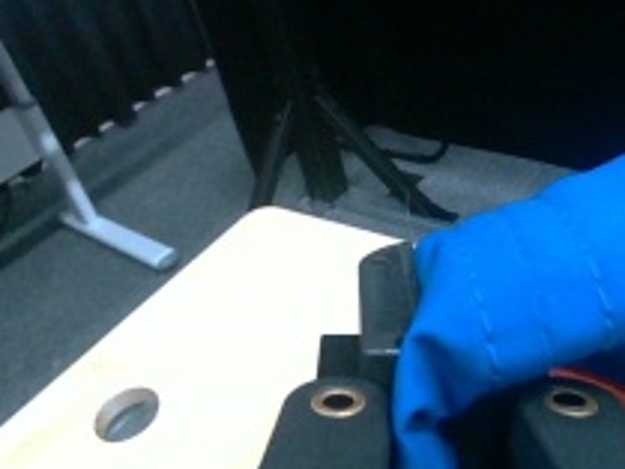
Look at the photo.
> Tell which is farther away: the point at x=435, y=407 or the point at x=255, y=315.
The point at x=255, y=315.
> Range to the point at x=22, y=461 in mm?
About 468 mm.
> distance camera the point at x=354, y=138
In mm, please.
About 1570 mm.
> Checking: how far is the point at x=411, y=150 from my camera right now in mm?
About 1810 mm.
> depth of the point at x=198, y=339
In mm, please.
About 528 mm.
